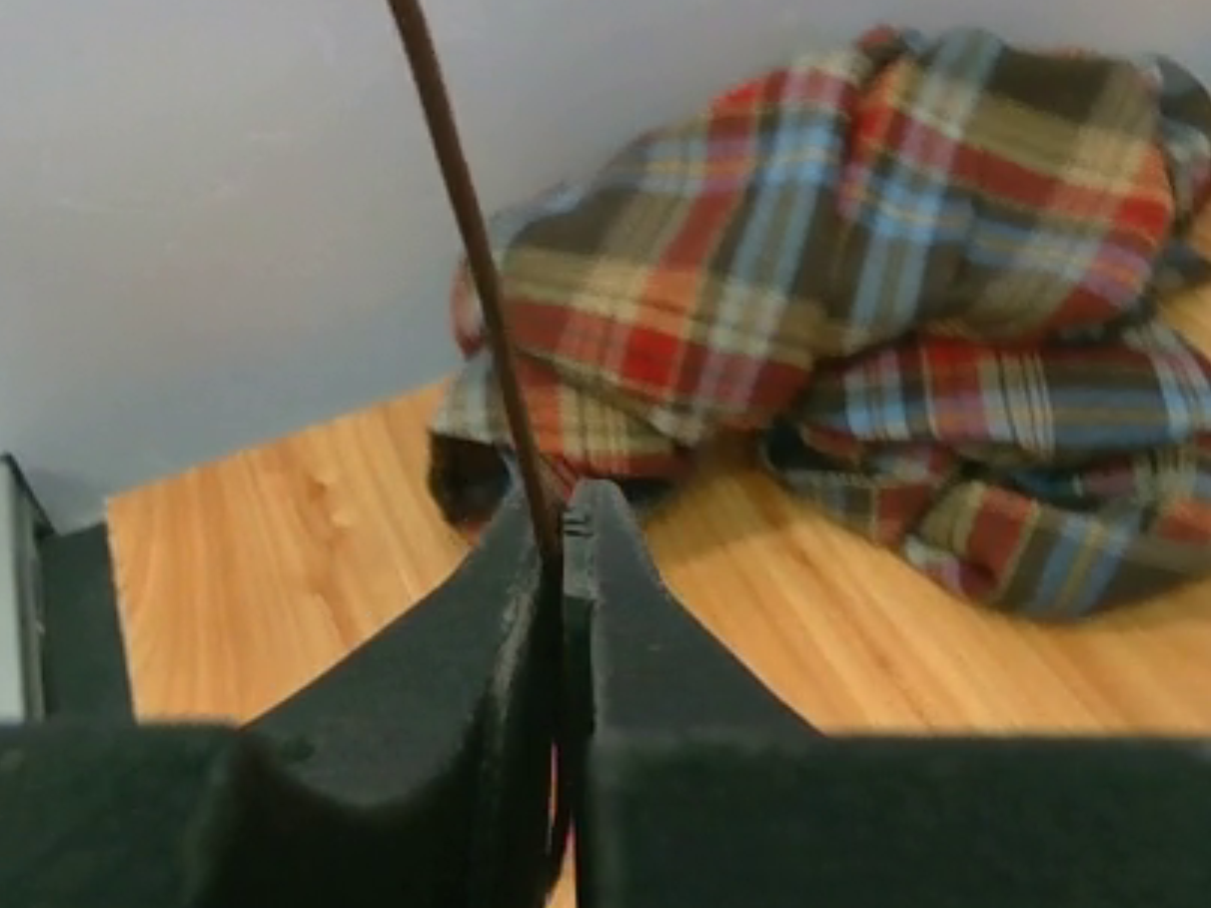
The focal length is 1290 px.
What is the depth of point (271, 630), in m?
0.49
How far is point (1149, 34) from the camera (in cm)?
70.3
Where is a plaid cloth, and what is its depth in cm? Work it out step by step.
Position in the image: (861, 265)
Edge pixels: (836, 50), (937, 580)
Size in pixels = sqrt((937 - 836)^2 + (580 - 50)^2) = 540 px
Real size: about 20.3 cm
Depth = focal length * real size / size in pixels = 1290 * 20.3 / 540 = 48.5 cm
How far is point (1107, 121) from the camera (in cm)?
49.2
